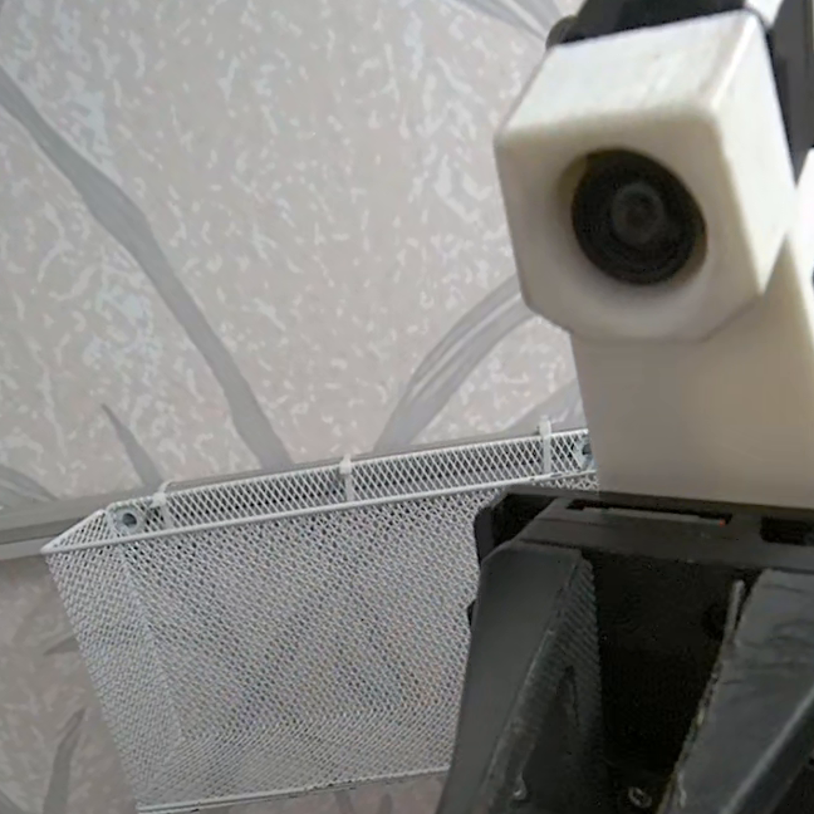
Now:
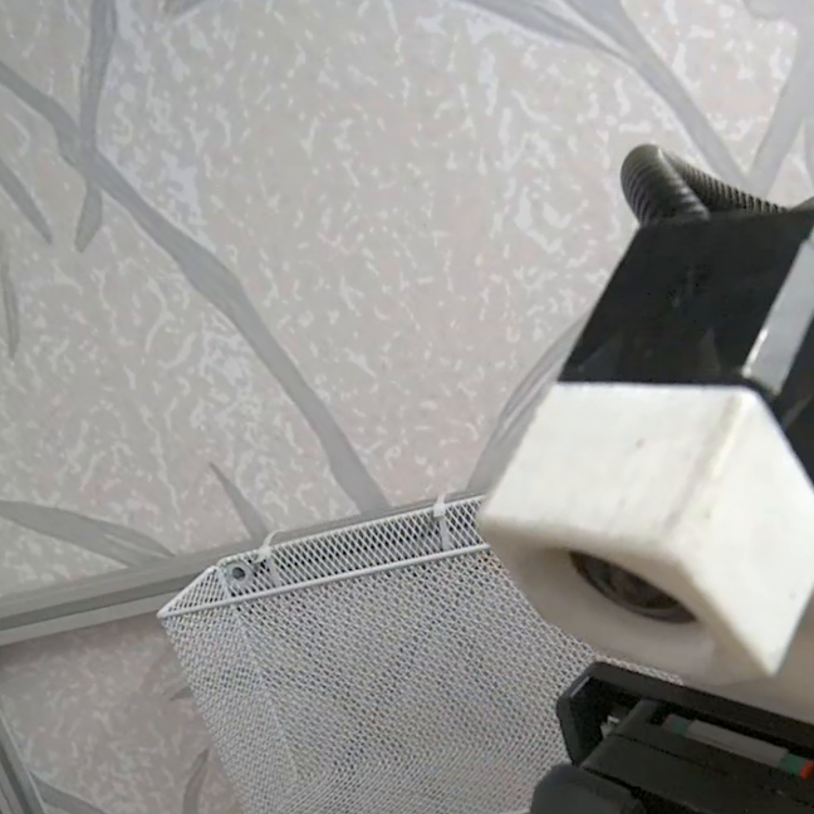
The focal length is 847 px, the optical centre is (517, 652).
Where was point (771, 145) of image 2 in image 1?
hidden
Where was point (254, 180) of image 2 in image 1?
[166, 114]
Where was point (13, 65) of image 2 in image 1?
out of view
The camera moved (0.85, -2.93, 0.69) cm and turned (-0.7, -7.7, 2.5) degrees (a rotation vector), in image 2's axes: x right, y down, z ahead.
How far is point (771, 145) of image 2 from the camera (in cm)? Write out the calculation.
Same point in image 1: hidden, so can't triangulate
Depth ~ 50.3 cm
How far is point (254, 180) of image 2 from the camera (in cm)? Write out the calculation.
Same point in image 1: (166, 114)
Lens distortion: small, but non-square pixels can throw off triangulation
Depth ~ 54.1 cm
